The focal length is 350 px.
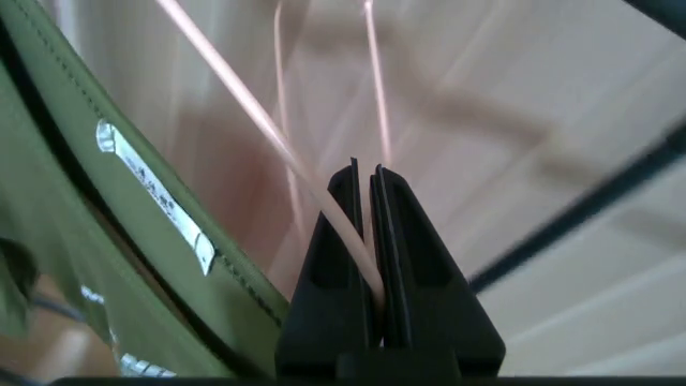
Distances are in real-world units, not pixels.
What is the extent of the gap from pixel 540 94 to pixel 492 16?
13.4 centimetres

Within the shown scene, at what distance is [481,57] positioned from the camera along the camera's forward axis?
438 millimetres

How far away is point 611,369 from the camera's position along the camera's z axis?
0.812 m

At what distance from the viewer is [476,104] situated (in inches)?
19.17

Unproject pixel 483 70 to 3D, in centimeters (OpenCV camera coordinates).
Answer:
(18.6, -16.2, 45.0)

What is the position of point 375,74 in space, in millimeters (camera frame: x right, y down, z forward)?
(47, -163, 472)

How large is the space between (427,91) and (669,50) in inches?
11.13

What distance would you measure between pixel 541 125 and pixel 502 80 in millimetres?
106

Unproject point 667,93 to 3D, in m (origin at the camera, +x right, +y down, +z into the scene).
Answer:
(0.437, -0.135, 0.459)

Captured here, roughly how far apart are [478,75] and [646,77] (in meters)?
0.211

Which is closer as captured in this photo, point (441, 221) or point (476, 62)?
point (476, 62)

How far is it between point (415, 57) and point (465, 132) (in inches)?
5.72

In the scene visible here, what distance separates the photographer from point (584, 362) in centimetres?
83.9

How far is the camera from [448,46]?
0.435 m

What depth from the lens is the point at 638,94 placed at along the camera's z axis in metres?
0.459

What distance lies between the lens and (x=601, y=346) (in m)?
0.792

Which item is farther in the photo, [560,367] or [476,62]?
[560,367]

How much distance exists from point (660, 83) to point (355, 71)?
397 millimetres

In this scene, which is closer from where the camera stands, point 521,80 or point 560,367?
point 521,80

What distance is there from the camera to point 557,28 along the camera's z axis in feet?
1.306

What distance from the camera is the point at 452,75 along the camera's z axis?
0.462 meters
